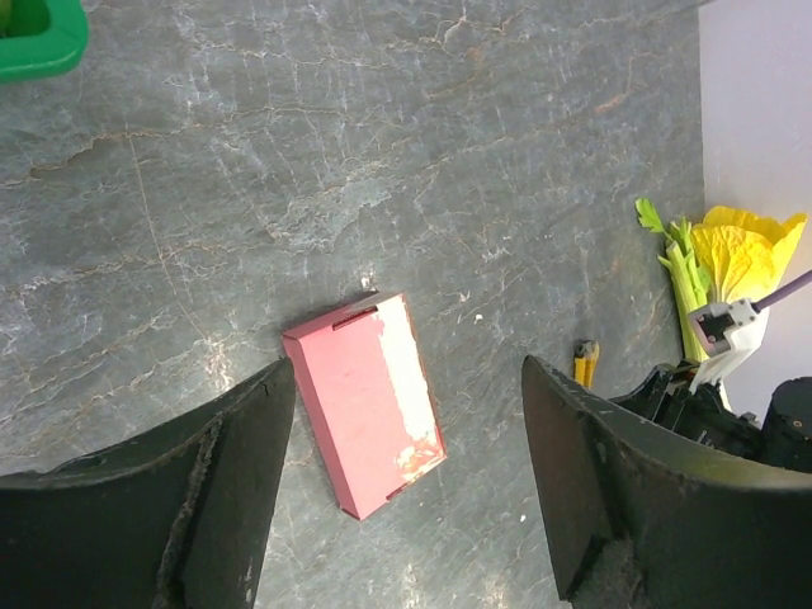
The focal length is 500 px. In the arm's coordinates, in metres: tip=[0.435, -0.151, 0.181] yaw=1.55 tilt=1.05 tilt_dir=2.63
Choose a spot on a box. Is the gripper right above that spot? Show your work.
Box: pixel (362, 383)
Where the gripper would land: (219, 343)
Offset right in the picture ≈ 0.080 m
Offset up in the picture ≈ -0.028 m
Picture right, in the arm's axes = (cos(yaw), sin(yaw)) = (cos(1.55), sin(1.55)) = (0.021, 1.000)
Picture up, in the arm's axes = (-sin(yaw), cos(yaw)) = (-1.000, 0.021)
Move = offset right × picture right + offset up × picture up = 0.080 × (0.021, 1.000) + (-0.028) × (-1.000, 0.021) = (0.030, 0.079) m
New position = tip + move = (0.435, -0.151) + (0.030, 0.079) = (0.465, -0.072) m
Distance to move = √(0.030² + 0.079²) = 0.085 m
Lined up (within 0.02 m)? 0.085 ≥ 0.02, so no
